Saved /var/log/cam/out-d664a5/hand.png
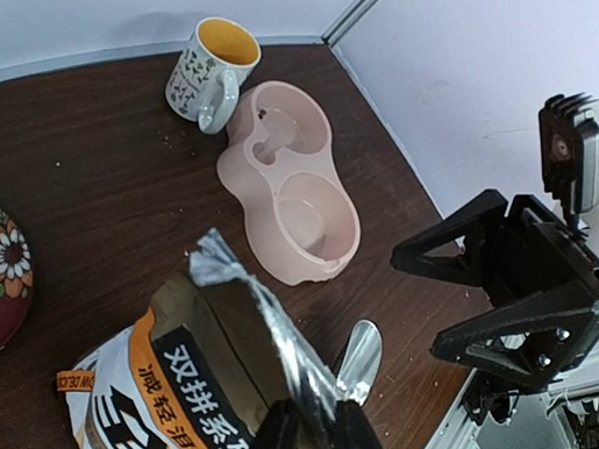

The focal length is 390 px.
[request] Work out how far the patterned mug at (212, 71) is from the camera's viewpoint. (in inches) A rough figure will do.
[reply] It's about 17 in away.
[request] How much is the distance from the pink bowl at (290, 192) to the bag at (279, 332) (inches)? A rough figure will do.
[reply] Around 17 in, point to point.
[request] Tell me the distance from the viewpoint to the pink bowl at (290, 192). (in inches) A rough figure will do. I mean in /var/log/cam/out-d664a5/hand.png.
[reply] 21 in from the camera.
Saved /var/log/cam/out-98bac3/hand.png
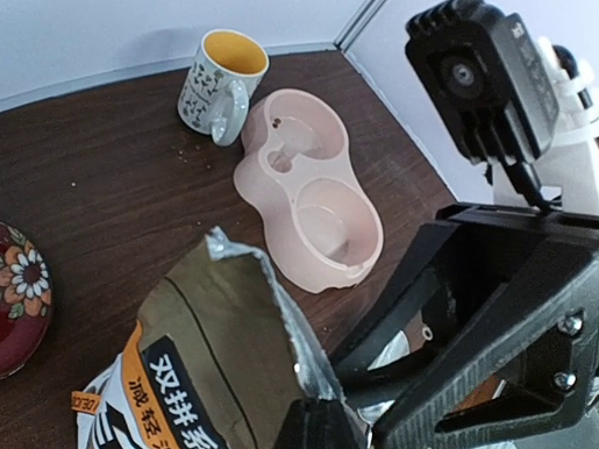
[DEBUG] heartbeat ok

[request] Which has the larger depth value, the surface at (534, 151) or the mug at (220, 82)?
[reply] The mug at (220, 82) is more distant.
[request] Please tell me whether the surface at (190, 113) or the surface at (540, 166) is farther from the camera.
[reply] The farther one is the surface at (190, 113).
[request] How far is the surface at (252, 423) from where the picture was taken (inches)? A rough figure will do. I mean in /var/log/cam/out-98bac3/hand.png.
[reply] About 4 in from the camera.
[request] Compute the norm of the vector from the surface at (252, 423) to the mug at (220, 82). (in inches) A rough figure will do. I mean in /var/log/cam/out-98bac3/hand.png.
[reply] About 16 in.
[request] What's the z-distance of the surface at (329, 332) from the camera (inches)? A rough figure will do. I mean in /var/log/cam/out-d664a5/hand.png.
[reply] 19 in.
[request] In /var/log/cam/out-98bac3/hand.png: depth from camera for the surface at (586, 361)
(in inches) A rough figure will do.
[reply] Roughly 4 in from the viewpoint.
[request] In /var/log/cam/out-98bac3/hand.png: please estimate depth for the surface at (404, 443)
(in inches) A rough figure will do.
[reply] I'd say 3 in.
